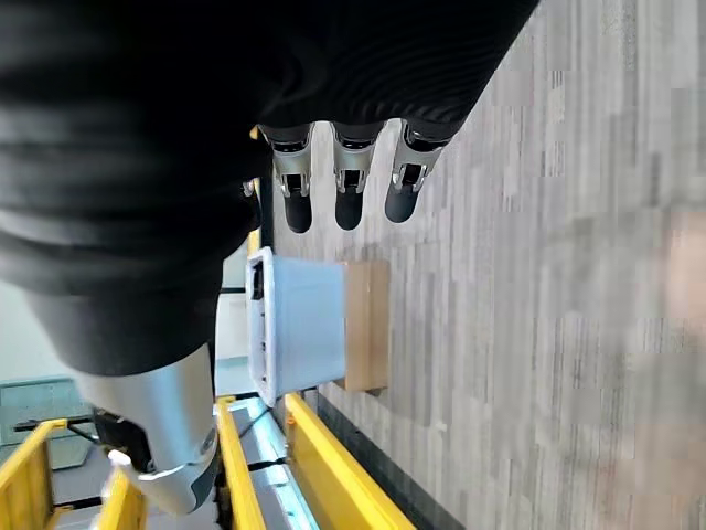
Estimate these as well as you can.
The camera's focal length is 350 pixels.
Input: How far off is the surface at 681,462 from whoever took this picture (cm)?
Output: 50.7 cm
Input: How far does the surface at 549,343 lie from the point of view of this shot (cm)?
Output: 68.2 cm
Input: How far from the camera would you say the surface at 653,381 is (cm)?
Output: 53.9 cm
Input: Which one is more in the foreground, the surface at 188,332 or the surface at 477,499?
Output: the surface at 188,332
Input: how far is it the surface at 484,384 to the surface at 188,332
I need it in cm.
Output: 87.5 cm
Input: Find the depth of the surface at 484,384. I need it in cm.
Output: 82.3 cm
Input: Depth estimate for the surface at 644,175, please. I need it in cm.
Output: 54.0 cm
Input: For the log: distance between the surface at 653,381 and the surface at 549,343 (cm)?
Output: 16.5 cm
